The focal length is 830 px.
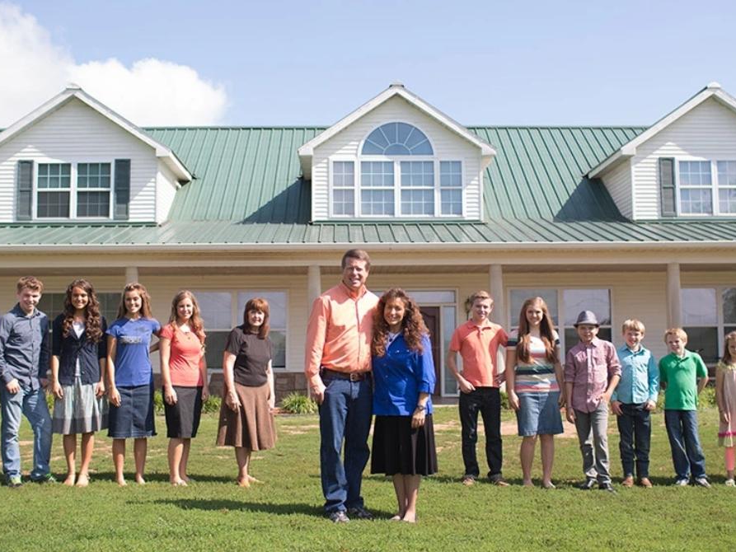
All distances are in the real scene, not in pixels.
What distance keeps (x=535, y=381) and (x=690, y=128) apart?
1200 cm

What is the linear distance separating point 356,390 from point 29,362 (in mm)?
3212

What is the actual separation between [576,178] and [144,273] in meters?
10.1

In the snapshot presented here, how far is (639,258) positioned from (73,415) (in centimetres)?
1167

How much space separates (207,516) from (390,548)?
149 centimetres

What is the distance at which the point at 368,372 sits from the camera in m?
6.03

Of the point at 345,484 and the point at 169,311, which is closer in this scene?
the point at 345,484

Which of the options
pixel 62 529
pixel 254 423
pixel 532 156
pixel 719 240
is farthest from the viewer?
pixel 532 156

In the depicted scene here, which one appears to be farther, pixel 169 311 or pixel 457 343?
pixel 169 311

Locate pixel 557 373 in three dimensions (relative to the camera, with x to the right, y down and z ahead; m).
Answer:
(1.77, 0.91, 7.74)

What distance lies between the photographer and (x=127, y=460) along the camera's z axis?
347 inches

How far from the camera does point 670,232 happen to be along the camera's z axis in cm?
1627

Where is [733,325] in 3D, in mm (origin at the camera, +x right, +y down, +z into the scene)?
(7964, 1067, 17987)

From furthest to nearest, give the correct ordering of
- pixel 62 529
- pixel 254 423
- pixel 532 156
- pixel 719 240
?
pixel 532 156 → pixel 719 240 → pixel 254 423 → pixel 62 529

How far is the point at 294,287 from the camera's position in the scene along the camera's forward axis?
17627mm

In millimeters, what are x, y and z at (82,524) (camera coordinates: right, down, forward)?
(-1930, 1677, 5583)

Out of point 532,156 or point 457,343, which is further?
point 532,156

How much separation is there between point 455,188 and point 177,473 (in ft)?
36.3

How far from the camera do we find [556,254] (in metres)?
15.6

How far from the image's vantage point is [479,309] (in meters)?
7.79

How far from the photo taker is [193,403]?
7.52 metres

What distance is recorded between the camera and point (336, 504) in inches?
231

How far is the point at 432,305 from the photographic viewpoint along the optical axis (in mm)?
17685
